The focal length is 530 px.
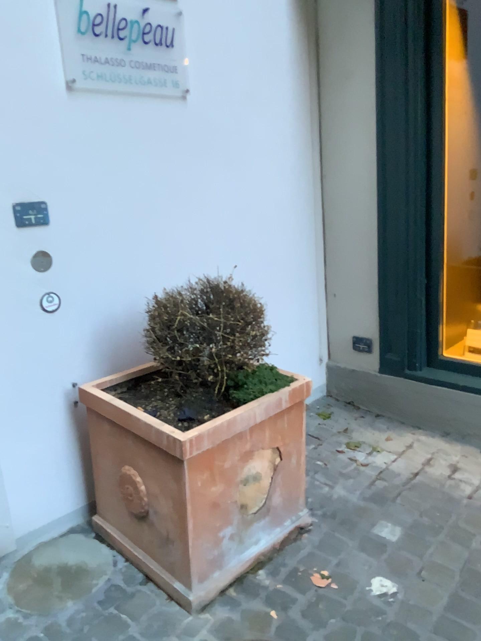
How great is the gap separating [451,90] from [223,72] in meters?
1.51

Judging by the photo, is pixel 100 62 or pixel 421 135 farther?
pixel 421 135

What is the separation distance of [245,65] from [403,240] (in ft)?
3.43

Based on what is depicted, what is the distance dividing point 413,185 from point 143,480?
5.58 ft

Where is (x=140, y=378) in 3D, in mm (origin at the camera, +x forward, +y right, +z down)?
(1891, -354, 231)

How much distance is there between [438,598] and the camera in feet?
5.00

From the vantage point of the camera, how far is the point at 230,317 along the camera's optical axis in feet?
5.36

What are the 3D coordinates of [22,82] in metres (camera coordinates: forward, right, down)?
(1.63, -0.67, -0.71)

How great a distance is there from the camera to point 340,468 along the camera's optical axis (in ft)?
7.27

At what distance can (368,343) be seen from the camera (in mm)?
2705

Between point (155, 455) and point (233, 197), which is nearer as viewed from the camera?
point (155, 455)

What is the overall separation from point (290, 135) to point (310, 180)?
10.1 inches

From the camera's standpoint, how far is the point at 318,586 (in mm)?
1585

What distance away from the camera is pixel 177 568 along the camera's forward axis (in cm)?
156

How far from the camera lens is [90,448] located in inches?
72.4

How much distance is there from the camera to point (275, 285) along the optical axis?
2.57 meters

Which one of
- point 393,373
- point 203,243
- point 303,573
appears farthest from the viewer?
point 393,373

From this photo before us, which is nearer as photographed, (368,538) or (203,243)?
(368,538)

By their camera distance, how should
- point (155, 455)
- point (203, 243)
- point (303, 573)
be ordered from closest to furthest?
point (155, 455) < point (303, 573) < point (203, 243)

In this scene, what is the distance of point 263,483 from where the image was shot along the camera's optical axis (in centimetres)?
167

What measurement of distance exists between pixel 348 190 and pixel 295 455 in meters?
1.41

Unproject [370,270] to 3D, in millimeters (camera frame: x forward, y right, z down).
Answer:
(2602, 645, -211)

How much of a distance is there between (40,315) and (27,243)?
0.24 m
